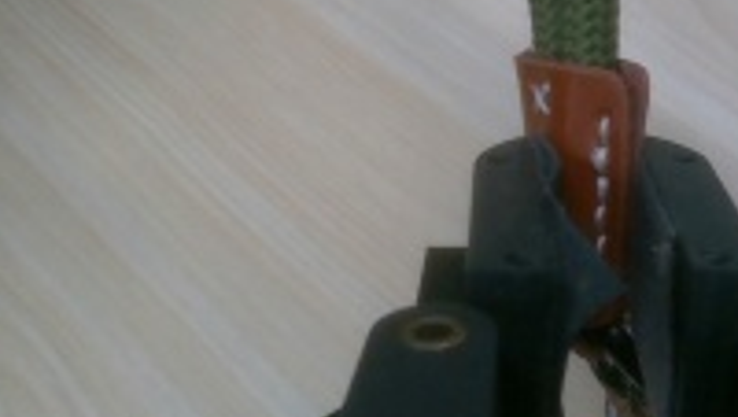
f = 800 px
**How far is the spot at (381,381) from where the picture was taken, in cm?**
6.5

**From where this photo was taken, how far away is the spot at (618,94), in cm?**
8.4

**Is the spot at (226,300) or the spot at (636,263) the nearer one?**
spot at (636,263)

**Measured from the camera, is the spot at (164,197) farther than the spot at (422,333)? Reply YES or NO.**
YES.

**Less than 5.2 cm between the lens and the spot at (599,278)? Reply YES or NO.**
NO.

